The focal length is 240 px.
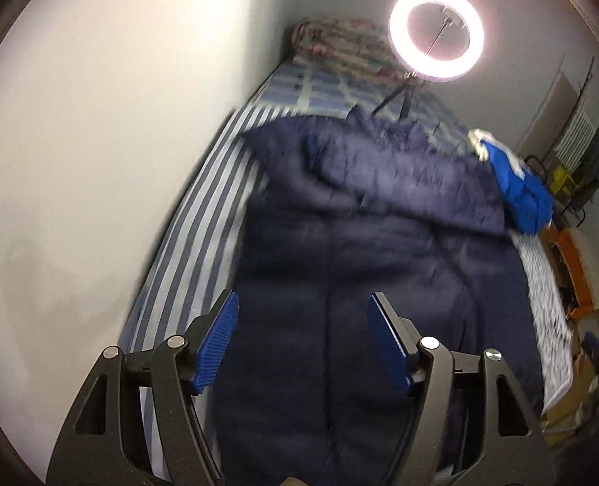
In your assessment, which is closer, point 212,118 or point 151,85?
point 151,85

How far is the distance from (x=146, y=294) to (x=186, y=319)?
0.060 meters

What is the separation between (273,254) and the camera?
267mm

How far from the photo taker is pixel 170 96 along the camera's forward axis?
0.747 feet

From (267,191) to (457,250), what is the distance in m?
0.309

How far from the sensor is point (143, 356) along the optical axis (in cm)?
6.6

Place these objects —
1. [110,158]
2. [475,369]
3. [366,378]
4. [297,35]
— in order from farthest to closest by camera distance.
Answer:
[297,35] → [366,378] → [110,158] → [475,369]

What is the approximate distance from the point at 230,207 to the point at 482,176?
605 millimetres

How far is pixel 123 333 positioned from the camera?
0.203m

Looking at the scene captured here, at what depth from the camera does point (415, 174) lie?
44.3cm

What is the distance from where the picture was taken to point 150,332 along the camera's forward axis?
210 mm

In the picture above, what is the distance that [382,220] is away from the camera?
0.336m

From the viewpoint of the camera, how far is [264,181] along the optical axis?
362mm

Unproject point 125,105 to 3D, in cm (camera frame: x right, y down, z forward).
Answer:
(-16.9, -13.2, 15.4)

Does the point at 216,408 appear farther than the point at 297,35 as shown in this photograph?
No

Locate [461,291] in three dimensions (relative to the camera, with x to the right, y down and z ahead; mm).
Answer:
(212, 65, 254)

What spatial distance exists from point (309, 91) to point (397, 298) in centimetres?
71.8

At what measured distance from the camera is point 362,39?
759mm

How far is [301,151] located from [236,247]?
0.213 m

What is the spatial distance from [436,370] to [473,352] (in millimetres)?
256

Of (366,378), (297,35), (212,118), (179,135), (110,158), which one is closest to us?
(110,158)

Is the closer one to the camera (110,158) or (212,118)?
(110,158)

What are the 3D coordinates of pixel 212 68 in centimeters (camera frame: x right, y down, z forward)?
(-15.0, -30.2, 30.9)
